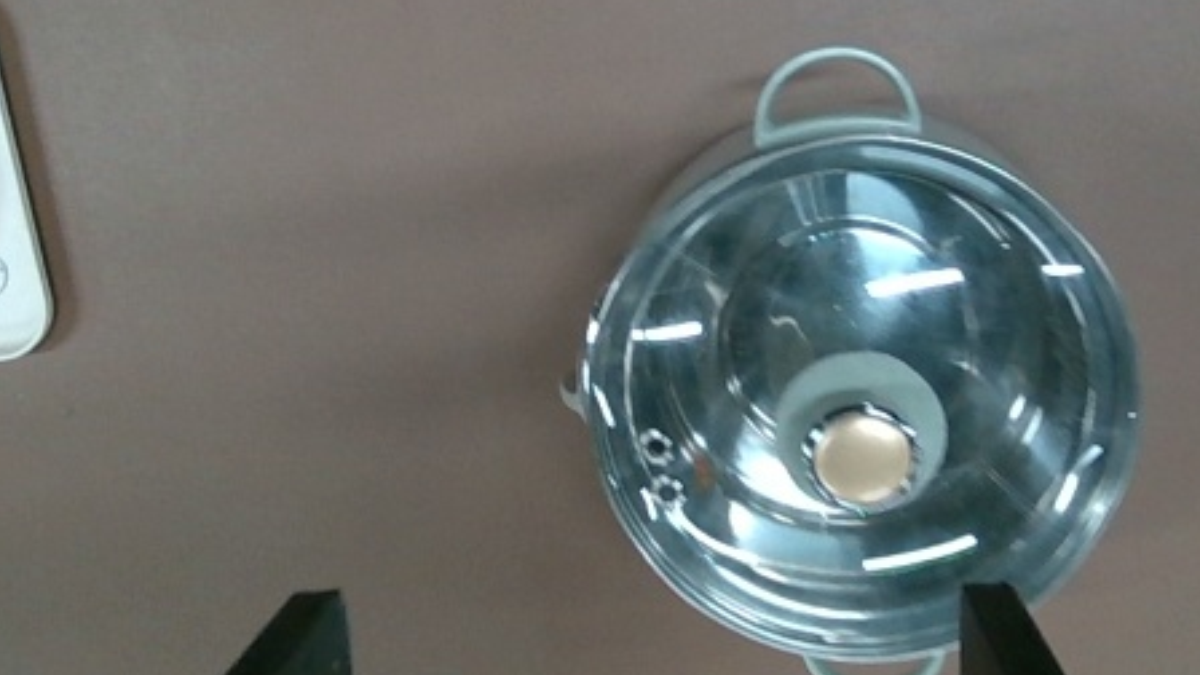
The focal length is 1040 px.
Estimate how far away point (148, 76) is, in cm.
58.6
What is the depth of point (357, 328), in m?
0.601
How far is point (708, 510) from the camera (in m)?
0.506
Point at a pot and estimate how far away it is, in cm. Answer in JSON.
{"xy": [853, 389], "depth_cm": 41.0}
